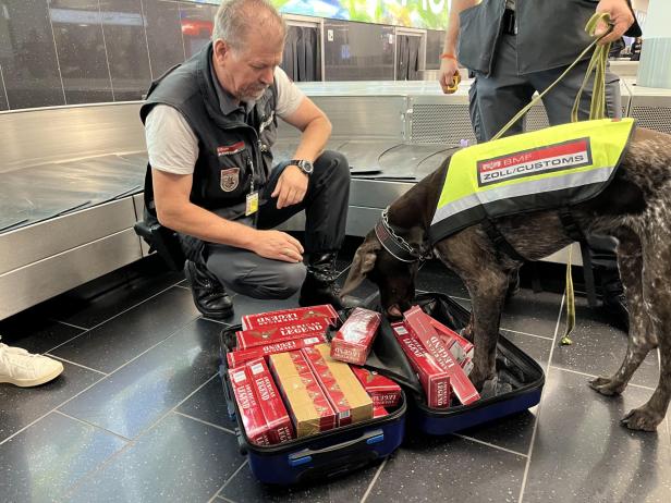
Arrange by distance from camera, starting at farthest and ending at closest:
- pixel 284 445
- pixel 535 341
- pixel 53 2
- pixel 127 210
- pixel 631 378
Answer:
pixel 53 2
pixel 127 210
pixel 535 341
pixel 631 378
pixel 284 445

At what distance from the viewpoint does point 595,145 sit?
4.63 ft

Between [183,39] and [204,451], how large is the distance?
3.84 m

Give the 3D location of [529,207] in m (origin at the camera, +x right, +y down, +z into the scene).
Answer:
(0.57, -0.13, 1.47)

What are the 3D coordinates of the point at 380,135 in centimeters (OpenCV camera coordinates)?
(34, -88, 384)

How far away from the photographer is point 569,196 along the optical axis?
4.71ft

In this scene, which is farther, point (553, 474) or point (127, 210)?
point (127, 210)

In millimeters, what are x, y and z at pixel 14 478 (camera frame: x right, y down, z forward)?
(-981, 695, 1540)

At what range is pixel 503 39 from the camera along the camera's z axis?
2.04 meters

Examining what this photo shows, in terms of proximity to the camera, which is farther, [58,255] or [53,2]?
[53,2]

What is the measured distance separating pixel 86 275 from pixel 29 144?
1.35 m

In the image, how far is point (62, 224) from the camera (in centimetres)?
233

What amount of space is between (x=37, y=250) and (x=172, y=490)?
1357 mm

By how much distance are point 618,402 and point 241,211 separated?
5.37 feet

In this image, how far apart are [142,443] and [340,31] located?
7.52m

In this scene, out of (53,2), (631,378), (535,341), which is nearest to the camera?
(631,378)

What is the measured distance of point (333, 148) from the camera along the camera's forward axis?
3.72 meters

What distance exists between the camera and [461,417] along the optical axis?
61.6 inches

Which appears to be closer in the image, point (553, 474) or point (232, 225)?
point (553, 474)

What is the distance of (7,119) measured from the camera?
10.1ft

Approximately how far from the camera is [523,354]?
178 cm

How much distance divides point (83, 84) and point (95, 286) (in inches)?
65.1

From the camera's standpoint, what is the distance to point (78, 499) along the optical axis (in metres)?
1.45
